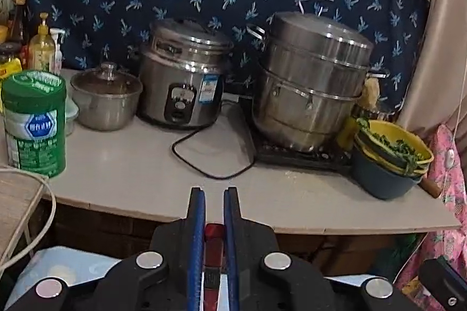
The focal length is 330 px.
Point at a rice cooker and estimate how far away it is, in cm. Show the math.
Location: (184, 85)
Edge pixels: (139, 68), (223, 81)
Apparent span = sqrt((223 - 139)^2 + (81 - 68)^2) = 85 px
Real span: about 22.1 cm
Distance from the camera = focal length * real span / apparent span = 330 * 22.1 / 85 = 85.8 cm
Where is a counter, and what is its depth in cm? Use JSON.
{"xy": [160, 170], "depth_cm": 69.8}
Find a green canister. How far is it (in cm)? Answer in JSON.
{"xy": [36, 125], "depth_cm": 51.2}
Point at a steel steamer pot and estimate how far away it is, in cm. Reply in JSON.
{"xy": [312, 80], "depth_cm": 73.5}
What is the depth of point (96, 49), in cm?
108.2
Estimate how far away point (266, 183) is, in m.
0.745
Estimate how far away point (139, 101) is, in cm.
88.2
